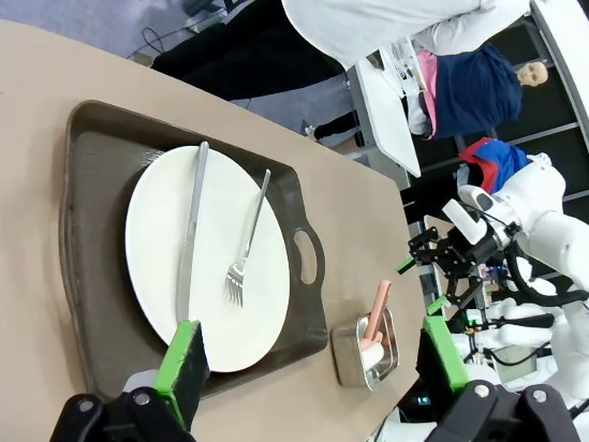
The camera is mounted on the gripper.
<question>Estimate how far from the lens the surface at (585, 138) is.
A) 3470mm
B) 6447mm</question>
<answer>A</answer>
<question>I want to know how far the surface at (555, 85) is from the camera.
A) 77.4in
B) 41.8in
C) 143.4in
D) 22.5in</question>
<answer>C</answer>
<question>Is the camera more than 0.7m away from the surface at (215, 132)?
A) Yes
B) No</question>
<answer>B</answer>
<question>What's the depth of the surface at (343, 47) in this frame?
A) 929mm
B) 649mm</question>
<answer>A</answer>
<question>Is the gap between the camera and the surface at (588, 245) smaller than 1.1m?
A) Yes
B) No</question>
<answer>A</answer>
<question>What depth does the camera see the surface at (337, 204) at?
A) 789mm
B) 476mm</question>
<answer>A</answer>
